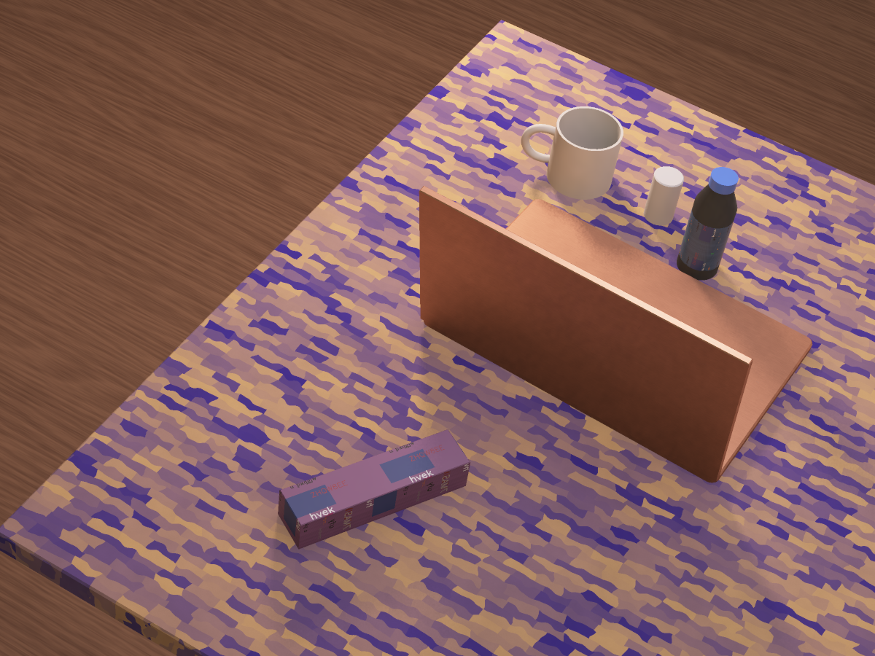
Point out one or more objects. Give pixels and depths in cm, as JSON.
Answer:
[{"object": "bottle", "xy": [709, 226], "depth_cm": 188.9}, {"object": "laptop", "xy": [605, 329], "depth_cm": 165.3}]

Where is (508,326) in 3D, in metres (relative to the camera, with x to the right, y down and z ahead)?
(0.072, -0.001, 1.756)

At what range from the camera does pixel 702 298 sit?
1.91m

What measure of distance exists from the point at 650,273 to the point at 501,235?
0.34 metres

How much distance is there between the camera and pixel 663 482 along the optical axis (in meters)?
1.75

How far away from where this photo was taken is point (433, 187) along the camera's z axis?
200.6 centimetres

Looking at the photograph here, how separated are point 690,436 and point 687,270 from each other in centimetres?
29.7

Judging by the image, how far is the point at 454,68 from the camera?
84.98 inches

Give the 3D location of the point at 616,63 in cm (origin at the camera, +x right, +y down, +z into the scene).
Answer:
(36.8, -54.3, 355.1)

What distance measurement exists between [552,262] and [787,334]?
0.39m

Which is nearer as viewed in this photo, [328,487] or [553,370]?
[328,487]

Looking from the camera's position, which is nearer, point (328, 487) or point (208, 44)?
point (328, 487)

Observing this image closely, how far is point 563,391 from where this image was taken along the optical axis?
178.6 cm

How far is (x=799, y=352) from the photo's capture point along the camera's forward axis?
187.3 centimetres

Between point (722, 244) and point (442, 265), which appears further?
point (722, 244)

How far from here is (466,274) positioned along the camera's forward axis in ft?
5.67

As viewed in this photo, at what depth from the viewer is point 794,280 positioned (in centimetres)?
196.6

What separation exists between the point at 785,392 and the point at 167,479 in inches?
26.02
